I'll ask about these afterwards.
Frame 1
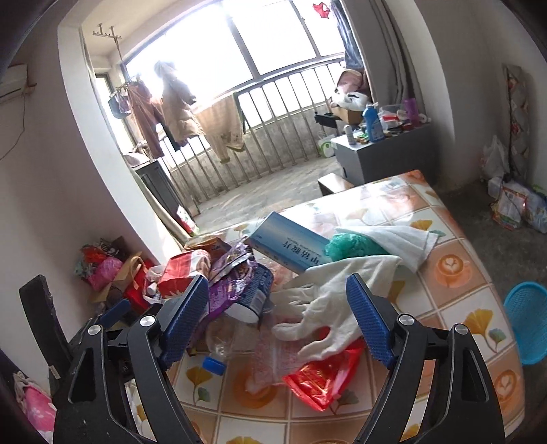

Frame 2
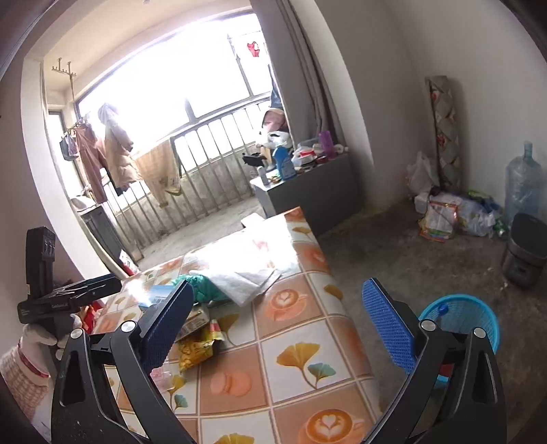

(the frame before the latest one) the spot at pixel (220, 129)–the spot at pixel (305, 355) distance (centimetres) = 227.8
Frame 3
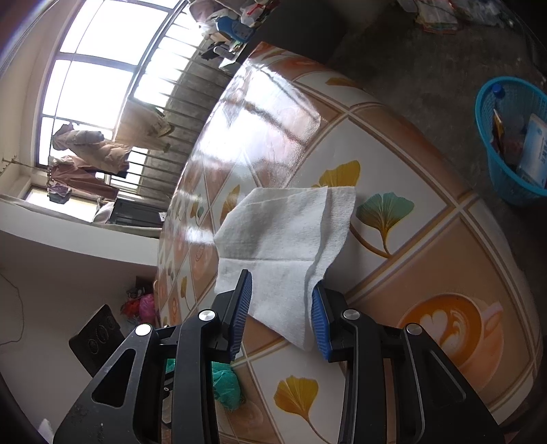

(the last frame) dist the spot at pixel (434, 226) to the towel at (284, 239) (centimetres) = 9.9
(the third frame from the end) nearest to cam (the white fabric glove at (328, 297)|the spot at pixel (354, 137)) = white fabric glove at (328, 297)
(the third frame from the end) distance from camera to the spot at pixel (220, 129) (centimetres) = 203.3
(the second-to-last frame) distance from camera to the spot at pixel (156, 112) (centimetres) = 195.4
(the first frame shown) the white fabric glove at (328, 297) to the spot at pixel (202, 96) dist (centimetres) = 257.8
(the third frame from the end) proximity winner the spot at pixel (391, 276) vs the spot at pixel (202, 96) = spot at pixel (391, 276)
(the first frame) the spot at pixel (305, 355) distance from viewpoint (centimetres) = 20.4
